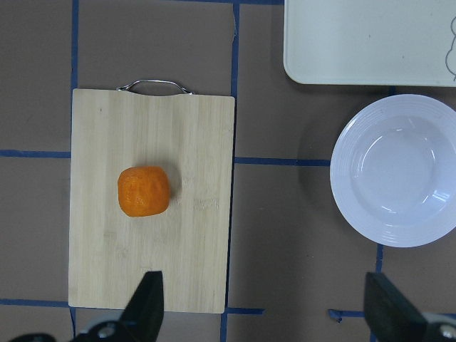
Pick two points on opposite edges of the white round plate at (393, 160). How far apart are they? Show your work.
True span ~ 22.2 cm
Opposite edges: (393, 96), (393, 246)
Apparent span = 246 - 96 = 150 px
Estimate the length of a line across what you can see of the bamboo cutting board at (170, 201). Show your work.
True span ~ 24.6 cm
Opposite edges: (71, 197), (229, 204)
Apparent span = sqrt((229 - 71)**2 + (204 - 197)**2) = 158 px
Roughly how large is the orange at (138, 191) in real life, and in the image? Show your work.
True span ~ 7.0 cm
Opposite edges: (118, 192), (170, 190)
Apparent span = sqrt((170 - 118)**2 + (192 - 190)**2) = 52 px
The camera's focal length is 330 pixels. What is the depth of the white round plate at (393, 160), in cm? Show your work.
Distance = focal length * true span / apparent span = 330 * 22.2 / 150 = 48.8 cm
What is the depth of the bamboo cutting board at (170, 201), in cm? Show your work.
Distance = focal length * true span / apparent span = 330 * 24.6 / 158 = 51.4 cm
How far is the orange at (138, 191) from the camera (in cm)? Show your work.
Distance = focal length * true span / apparent span = 330 * 7.0 / 52 = 44.4 cm
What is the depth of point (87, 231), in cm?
51.4
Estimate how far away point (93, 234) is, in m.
0.514
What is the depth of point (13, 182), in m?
0.512
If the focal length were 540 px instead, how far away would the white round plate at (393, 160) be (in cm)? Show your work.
Distance = focal length * true span / apparent span = 540 * 22.2 / 150 = 79.9 cm
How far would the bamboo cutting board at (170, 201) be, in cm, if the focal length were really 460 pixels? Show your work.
Distance = focal length * true span / apparent span = 460 * 24.6 / 158 = 71.6 cm
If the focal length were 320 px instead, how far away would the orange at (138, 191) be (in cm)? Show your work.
Distance = focal length * true span / apparent span = 320 * 7.0 / 52 = 43.1 cm
